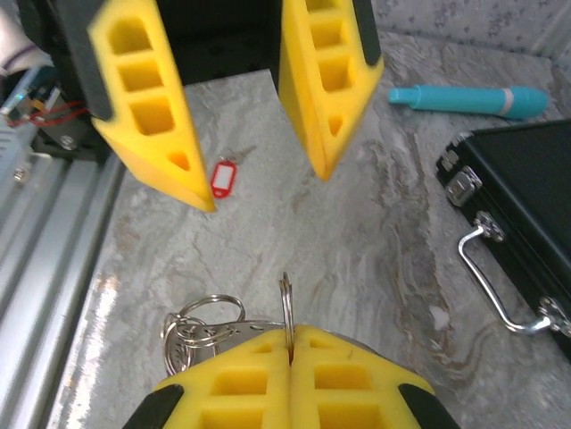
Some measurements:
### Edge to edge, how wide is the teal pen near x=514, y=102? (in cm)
3 centimetres.

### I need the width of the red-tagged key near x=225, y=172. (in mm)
22 millimetres.

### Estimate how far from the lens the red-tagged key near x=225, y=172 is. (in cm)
36 centimetres.

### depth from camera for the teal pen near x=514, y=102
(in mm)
488 millimetres.

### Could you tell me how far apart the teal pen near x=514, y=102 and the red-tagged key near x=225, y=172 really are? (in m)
0.42 metres.

